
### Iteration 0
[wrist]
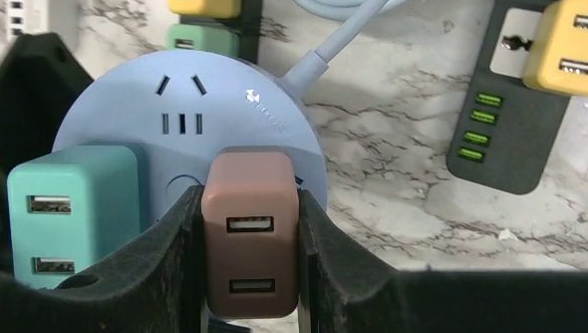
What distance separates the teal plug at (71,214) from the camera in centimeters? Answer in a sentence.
The estimated depth of the teal plug at (71,214) from the camera is 11.5 cm.

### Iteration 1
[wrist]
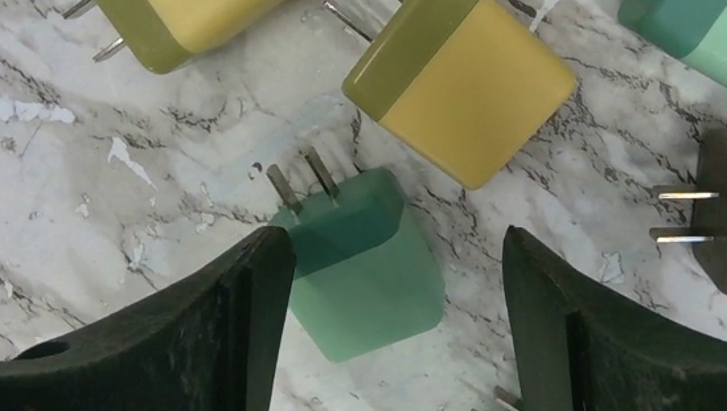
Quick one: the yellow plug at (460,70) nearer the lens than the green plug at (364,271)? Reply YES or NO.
YES
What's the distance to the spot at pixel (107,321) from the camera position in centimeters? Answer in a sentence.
The spot at pixel (107,321) is at a depth of 9.3 cm.
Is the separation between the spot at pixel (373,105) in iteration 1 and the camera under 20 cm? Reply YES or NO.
YES
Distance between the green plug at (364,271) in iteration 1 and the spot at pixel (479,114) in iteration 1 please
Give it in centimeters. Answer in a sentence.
Taking depth into account, the green plug at (364,271) in iteration 1 and the spot at pixel (479,114) in iteration 1 are 5.4 cm apart.
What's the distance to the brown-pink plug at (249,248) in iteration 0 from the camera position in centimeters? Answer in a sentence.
Measured from the camera, the brown-pink plug at (249,248) in iteration 0 is 11.5 cm away.
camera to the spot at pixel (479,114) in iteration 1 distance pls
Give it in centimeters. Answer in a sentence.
The spot at pixel (479,114) in iteration 1 has a depth from the camera of 13.7 cm.
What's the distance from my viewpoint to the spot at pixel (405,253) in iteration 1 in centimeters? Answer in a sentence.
From the lens, the spot at pixel (405,253) in iteration 1 is about 15.9 cm away.
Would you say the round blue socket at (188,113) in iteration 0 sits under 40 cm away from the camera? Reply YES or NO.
YES
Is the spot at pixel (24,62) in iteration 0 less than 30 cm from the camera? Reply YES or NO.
YES
